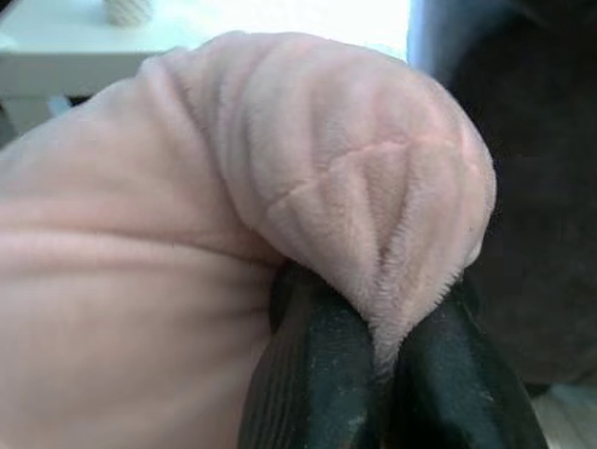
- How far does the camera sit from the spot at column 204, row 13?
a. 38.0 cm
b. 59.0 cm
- b.
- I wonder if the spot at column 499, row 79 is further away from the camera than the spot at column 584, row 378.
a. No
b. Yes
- a.
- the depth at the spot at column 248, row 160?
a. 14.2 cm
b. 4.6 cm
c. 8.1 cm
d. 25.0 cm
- c.
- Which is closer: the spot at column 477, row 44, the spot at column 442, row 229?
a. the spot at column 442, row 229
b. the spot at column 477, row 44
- a.
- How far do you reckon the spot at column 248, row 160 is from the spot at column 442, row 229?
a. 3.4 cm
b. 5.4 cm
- a.
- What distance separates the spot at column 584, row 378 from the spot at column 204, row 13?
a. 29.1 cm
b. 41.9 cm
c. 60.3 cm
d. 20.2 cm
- c.
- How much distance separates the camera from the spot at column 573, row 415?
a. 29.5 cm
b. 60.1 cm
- b.
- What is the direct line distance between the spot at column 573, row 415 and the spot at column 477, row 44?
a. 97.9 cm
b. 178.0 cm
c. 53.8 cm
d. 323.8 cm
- c.
